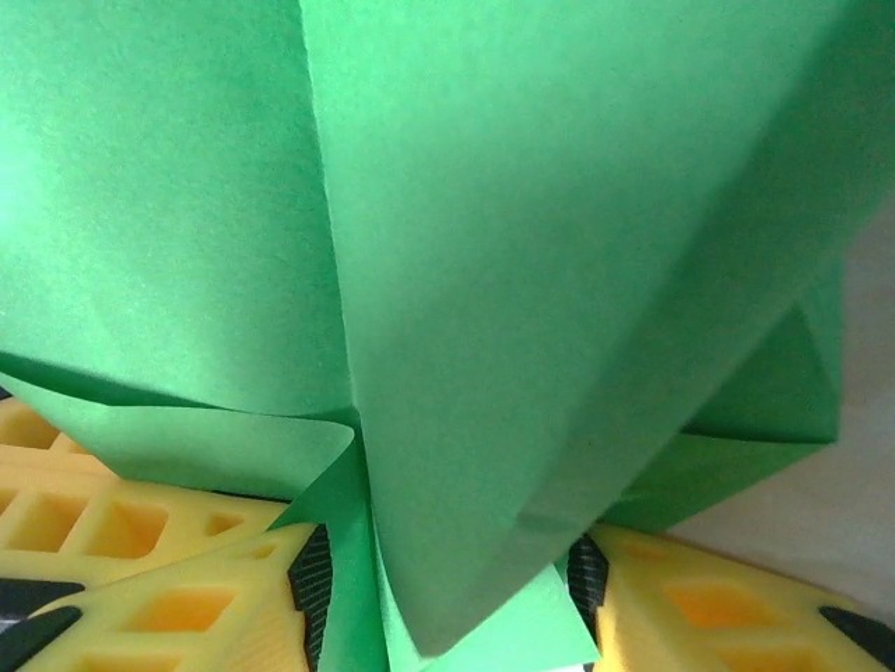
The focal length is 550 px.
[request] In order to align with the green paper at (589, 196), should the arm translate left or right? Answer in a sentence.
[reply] To center on the green paper at (589, 196), the arm must translate right.
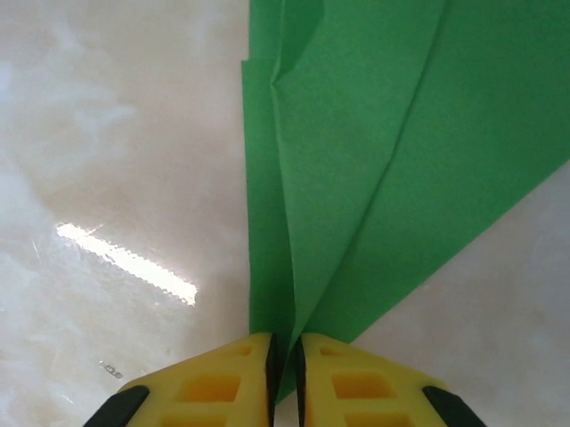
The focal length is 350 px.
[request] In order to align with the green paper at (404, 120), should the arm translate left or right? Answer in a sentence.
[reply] To center on the green paper at (404, 120), the arm must translate right.
